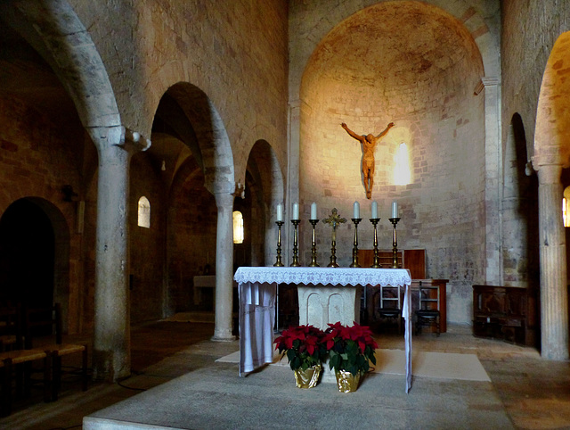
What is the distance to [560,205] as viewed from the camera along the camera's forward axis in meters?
8.28

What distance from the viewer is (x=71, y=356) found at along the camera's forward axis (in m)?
7.52

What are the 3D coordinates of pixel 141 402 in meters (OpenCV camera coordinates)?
(-1.35, 1.75, 4.66)

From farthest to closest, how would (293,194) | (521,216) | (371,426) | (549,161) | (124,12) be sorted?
(293,194), (521,216), (549,161), (124,12), (371,426)

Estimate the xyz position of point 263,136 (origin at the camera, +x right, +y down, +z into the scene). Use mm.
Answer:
(-501, -1791, 11430)

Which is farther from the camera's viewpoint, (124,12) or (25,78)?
(25,78)

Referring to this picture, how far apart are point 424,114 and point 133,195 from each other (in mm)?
8500

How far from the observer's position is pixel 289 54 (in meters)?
13.6

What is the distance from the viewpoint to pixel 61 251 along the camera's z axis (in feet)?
35.5

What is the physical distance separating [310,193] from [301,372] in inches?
346

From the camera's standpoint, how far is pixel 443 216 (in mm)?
13336

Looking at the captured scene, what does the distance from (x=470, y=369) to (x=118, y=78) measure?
5.78 m

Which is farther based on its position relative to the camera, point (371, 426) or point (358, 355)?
point (358, 355)

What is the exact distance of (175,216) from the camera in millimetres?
15602

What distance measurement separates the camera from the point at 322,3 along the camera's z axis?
1342 centimetres

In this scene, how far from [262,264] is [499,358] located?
7505mm

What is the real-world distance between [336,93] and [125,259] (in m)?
10.2

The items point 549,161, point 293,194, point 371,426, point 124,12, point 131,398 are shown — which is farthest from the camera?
point 293,194

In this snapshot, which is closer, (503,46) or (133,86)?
(133,86)

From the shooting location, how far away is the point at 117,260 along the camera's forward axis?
598 centimetres

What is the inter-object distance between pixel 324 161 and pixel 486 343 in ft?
22.3

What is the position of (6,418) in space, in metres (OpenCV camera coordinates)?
(-2.54, 1.86, 4.54)

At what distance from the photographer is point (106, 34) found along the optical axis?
19.0 feet
